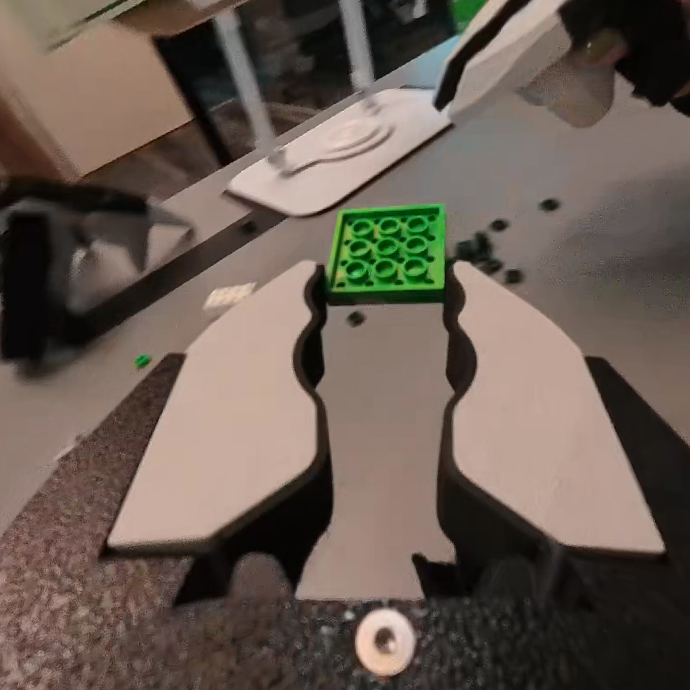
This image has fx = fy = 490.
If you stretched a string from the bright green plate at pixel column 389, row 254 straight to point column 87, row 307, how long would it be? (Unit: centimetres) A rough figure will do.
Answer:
35 centimetres
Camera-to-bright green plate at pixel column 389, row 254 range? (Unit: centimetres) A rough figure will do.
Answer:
13 centimetres
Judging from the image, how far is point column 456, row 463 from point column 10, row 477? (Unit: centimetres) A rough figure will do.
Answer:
29 centimetres
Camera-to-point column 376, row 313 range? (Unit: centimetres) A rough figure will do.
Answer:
28 centimetres
